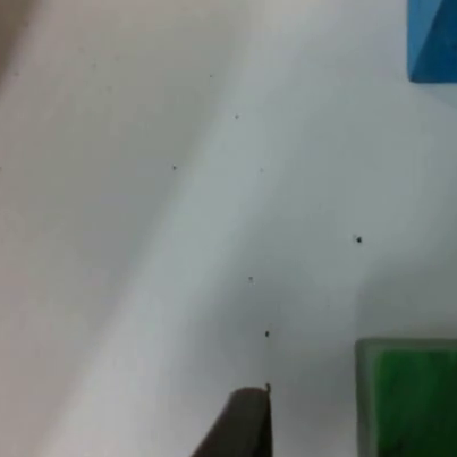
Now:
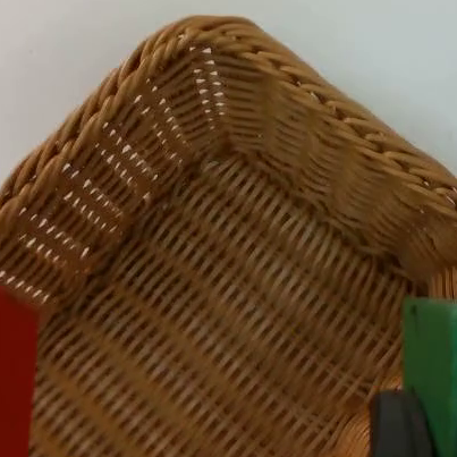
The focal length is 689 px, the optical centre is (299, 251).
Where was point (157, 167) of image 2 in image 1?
out of view
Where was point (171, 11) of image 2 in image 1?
out of view
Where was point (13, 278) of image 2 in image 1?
out of view
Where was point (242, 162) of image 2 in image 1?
out of view
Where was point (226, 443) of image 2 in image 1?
out of view
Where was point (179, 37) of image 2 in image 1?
out of view
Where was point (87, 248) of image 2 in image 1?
out of view
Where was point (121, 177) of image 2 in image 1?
out of view
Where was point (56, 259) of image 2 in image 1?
out of view
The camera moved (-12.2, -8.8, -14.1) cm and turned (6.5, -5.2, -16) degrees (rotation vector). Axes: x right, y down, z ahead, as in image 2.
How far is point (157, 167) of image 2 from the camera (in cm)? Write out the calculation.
Same point in image 1: out of view, so can't triangulate
Estimated depth ≈ 32.3 cm
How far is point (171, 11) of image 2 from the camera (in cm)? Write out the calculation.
Same point in image 1: out of view, so can't triangulate
Estimated depth ≈ 36.9 cm
